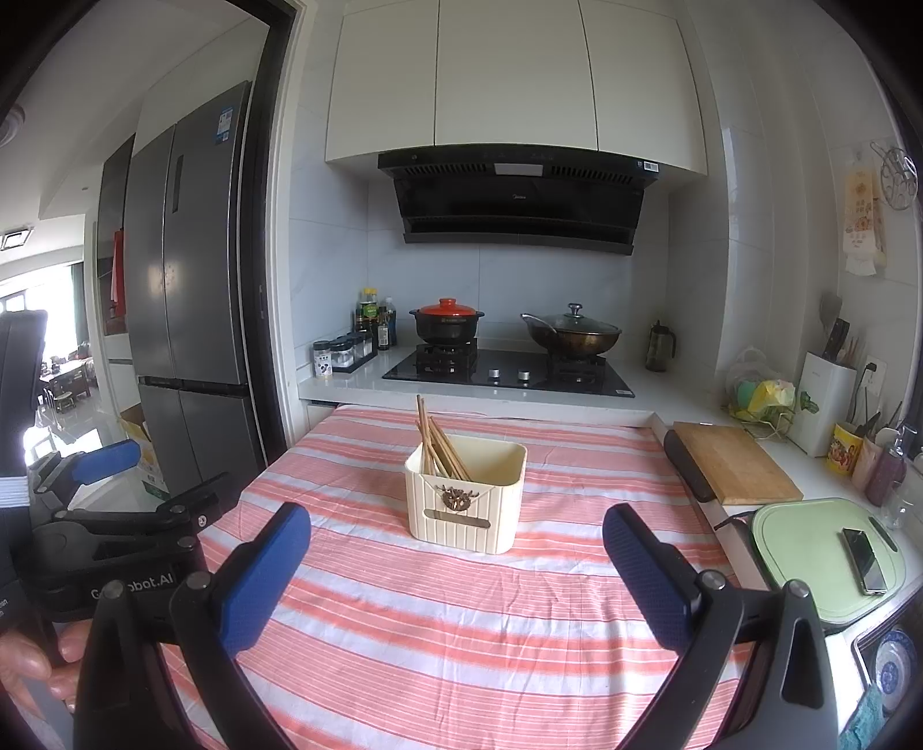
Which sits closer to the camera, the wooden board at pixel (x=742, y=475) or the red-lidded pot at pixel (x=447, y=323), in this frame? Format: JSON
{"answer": "wooden board"}
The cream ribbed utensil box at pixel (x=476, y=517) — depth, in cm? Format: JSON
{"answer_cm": 46.1}
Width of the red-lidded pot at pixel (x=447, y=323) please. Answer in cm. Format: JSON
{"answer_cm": 20.1}
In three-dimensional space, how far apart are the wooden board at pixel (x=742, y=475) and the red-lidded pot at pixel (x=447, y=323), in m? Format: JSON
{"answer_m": 0.921}
